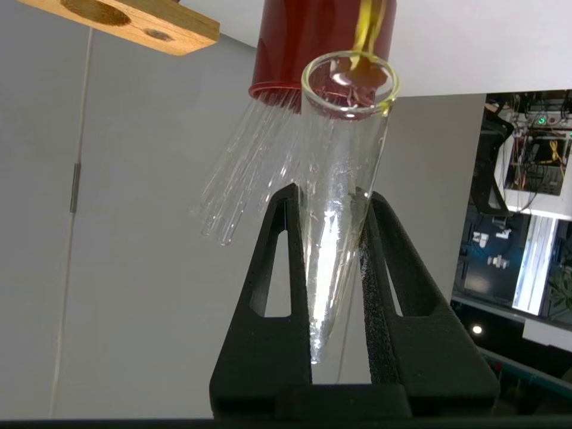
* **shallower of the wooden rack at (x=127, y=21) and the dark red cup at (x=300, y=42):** wooden rack
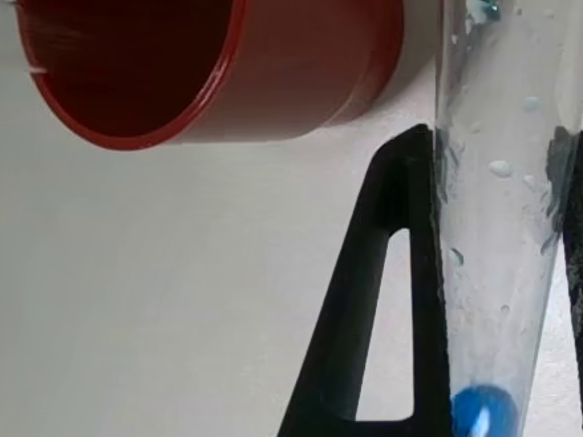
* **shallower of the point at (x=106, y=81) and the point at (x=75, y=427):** point at (x=106, y=81)
